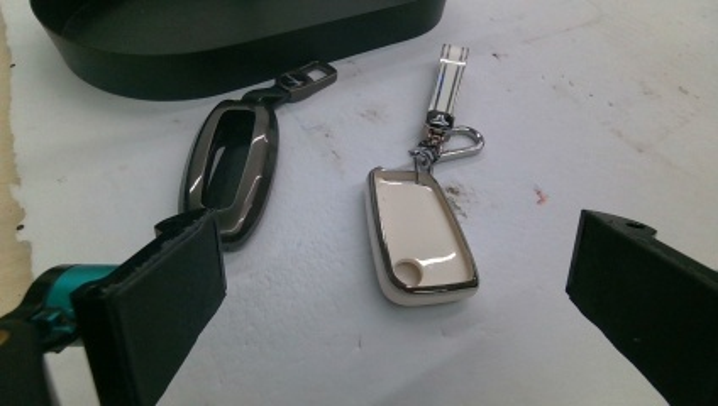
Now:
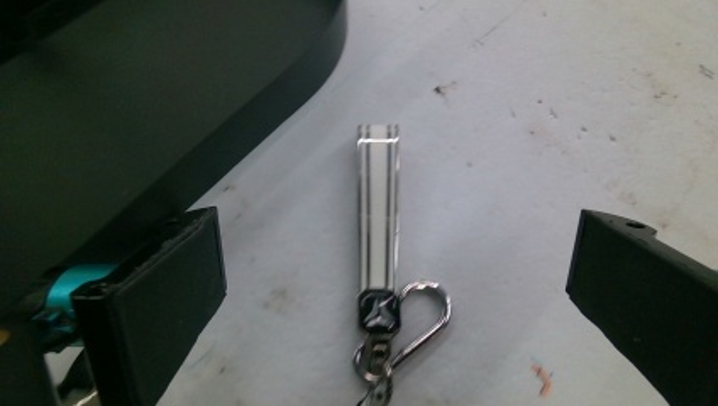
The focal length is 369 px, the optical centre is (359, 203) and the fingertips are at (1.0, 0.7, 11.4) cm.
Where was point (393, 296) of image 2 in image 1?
[449, 119]
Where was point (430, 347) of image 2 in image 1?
[465, 161]
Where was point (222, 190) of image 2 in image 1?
[346, 62]
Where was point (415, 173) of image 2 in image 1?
[472, 85]
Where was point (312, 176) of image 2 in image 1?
[406, 70]
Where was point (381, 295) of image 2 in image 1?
[442, 114]
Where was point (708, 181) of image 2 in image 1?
[676, 139]
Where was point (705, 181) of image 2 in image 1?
[674, 138]
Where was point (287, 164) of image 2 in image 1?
[390, 61]
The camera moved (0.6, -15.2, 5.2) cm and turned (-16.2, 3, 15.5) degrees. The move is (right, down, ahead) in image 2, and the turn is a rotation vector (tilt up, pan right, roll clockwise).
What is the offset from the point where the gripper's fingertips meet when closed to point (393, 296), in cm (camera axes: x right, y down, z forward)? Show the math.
Same point in image 1: (449, 119)
Lens distortion: small
With the camera's turn undone = (449, 119) rotated by (16.2, -3, -15.5) degrees = (395, -21)
Parallax in y = -21 - 296 = -317 px
Pixels from centre = -21 - 203 = -224 px
Depth = (focal length · move down - pixels from centre · move ahead) / parallax = (369 · (-15.2) - (-224) · 5.2) / (-317) = (-5608.8 - (-1164.8)) / (-317) = -4444 / (-317) = 14.0 cm
Right of the camera = (x - centre x) · depth / focal length = (393 - 359) · 14.0 / 369 = 1.3 cm
Down from the camera = (y - centre y) · depth / focal length = (296 - 203) · 14.0 / 369 = 3.5 cm
From the fingertips = (right, down, depth) - fingertips = (1.3, 3.5, 14.0) - (1.0, 0.7, 11.4) = (0.3, 2.8, 2.6) cm
Between the fingers? no
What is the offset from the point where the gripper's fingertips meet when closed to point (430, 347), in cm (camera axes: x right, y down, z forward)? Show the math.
Same point in image 1: (465, 161)
Lens distortion: small
With the camera's turn undone = (465, 161) rotated by (16.2, -3, -15.5) degrees = (422, 24)
Parallax in y = 24 - 347 = -323 px
Pixels from centre = 24 - 203 = -179 px
Depth = (focal length · move down - pixels from centre · move ahead) / parallax = (369 · (-15.2) - (-179) · 5.2) / (-323) = (-5608.8 - (-930.8)) / (-323) = -4678 / (-323) = 14.5 cm
Right of the camera = (x - centre x) · depth / focal length = (430 - 359) · 14.5 / 369 = 2.8 cm
Down from the camera = (y - centre y) · depth / focal length = (347 - 203) · 14.5 / 369 = 5.7 cm
From the fingertips = (right, down, depth) - fingertips = (2.8, 5.7, 14.5) - (1.0, 0.7, 11.4) = (1.8, 5.0, 3.1) cm
Between the fingers? no
